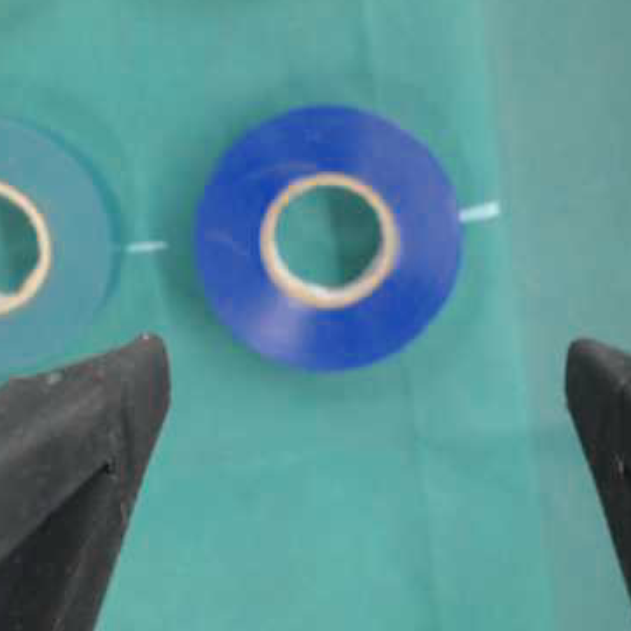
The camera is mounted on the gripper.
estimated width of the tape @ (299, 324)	7.5 cm
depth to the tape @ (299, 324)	31.9 cm
